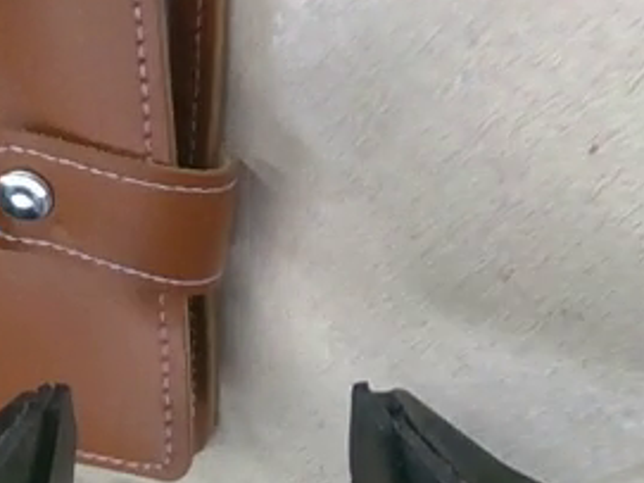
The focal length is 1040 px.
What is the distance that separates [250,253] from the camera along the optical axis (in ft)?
0.61

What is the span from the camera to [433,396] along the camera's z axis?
0.598 ft

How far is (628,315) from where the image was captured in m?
0.17

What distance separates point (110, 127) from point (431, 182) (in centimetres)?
5.3

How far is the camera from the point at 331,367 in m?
0.19

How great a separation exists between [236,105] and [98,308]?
42 mm

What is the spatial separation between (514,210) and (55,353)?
83 mm

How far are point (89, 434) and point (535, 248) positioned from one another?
85mm

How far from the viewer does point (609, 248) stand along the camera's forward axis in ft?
0.53

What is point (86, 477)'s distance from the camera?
0.720 feet

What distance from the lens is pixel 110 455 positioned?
0.19 metres

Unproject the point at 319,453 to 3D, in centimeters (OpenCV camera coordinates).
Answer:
(-0.1, 3.9, 19.5)

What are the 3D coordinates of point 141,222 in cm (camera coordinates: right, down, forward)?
(-2.9, -0.3, 16.5)

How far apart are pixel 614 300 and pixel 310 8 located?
66 millimetres

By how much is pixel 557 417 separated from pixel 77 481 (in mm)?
105

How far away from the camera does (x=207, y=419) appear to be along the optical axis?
0.19m

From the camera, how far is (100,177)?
0.16 m

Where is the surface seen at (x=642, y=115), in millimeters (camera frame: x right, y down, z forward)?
(46, -19, 154)
